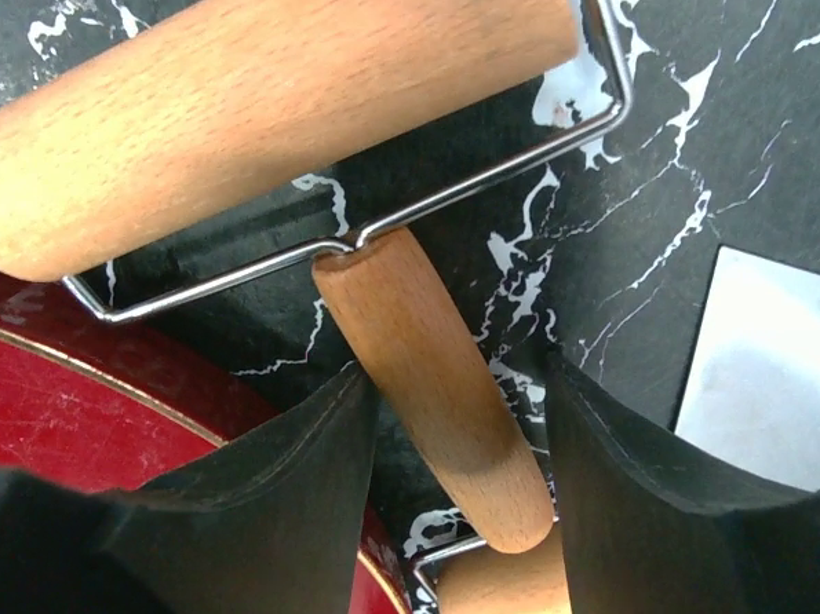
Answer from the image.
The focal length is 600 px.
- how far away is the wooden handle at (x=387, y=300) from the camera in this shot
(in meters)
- Approximately 0.116 m
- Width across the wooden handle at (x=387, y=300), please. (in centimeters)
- Approximately 2.2 cm
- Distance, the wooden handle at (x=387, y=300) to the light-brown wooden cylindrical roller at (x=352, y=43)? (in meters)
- Approximately 0.048 m
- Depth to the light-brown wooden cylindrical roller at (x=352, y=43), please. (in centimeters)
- Approximately 8.5 cm
